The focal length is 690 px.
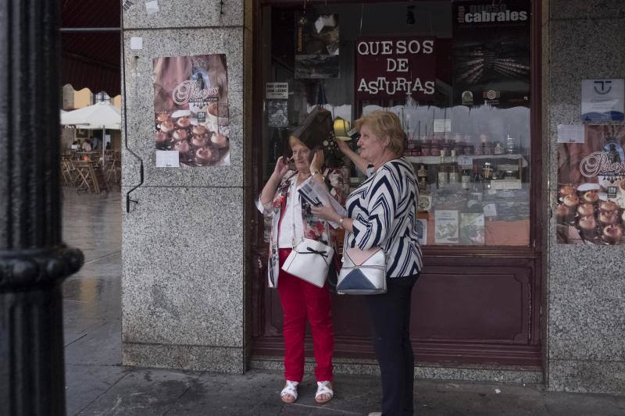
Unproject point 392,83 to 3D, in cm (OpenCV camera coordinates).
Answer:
(64, -100, 555)

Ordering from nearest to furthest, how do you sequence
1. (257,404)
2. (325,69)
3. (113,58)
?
(257,404), (325,69), (113,58)

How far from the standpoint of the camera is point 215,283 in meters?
5.21

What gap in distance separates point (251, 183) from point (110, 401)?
1.88 metres

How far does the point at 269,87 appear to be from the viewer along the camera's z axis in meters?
5.50

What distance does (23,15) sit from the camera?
164 centimetres

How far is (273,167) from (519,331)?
2266 mm

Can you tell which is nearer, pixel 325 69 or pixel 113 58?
pixel 325 69

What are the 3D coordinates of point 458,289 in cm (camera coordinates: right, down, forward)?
(110, 62, 518)

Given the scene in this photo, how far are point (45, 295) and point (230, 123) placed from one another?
11.9 ft

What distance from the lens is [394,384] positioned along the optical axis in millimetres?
3885

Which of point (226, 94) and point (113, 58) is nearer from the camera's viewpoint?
point (226, 94)

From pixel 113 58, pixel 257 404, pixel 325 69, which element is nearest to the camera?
pixel 257 404

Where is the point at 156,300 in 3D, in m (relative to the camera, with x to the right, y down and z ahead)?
(-1.20, 0.72, 5.31)

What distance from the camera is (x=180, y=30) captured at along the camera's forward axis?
5223 mm

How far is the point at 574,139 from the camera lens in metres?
4.77

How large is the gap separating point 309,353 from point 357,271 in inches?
68.2

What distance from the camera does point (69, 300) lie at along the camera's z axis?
797 cm

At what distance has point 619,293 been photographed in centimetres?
476

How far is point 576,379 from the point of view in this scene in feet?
15.9

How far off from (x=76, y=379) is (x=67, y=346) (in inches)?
37.0

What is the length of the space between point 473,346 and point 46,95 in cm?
417

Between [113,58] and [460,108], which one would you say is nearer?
[460,108]
